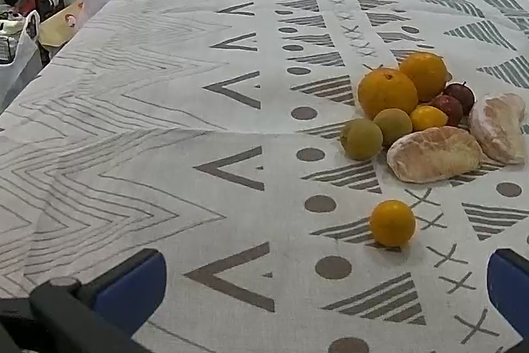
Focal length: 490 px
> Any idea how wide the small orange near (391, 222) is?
About 2.6 cm.
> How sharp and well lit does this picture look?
Evenly lit, slightly soft and grainy
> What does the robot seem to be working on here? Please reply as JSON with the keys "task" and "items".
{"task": "picking up or sorting pieces of fruit", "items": "assorted fruit and bread-like pieces"}
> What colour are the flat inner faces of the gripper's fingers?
Dark blue
